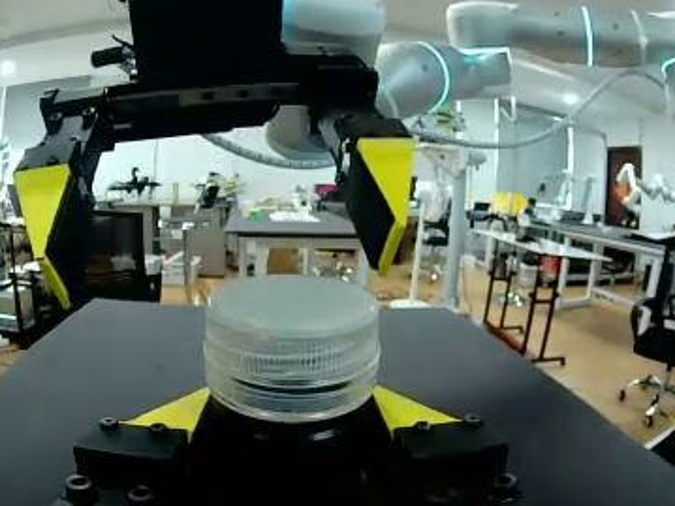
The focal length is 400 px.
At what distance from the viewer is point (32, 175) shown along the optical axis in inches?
3.78

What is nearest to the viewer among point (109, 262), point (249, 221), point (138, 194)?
point (109, 262)

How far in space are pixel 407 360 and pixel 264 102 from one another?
424 millimetres

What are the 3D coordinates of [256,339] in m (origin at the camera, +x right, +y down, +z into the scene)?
(-0.016, 0.017, 0.077)

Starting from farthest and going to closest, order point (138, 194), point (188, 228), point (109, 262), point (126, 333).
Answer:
point (138, 194)
point (188, 228)
point (109, 262)
point (126, 333)

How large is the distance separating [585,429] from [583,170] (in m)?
6.013

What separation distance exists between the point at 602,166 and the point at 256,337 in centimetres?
667.2

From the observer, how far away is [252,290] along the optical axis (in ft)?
0.302

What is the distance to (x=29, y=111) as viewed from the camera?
3.705 meters

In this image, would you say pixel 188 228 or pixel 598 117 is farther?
pixel 598 117

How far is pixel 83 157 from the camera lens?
4.48 inches

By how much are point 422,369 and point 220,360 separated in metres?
0.444

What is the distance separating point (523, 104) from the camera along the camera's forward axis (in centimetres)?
483.2

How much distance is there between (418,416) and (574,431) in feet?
1.193

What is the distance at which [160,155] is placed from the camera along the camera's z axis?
13.631ft

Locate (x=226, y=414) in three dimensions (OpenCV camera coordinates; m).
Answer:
(-0.024, 0.037, 0.083)

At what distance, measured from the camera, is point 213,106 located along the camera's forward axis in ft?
0.512

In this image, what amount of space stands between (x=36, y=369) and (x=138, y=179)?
4176 millimetres

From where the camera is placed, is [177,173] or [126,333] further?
[177,173]

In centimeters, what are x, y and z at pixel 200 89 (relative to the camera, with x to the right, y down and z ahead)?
(-5.8, -7.1, 15.4)

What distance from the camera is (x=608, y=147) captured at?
509.3cm

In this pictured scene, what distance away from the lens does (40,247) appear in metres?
0.084

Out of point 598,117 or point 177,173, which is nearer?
point 177,173
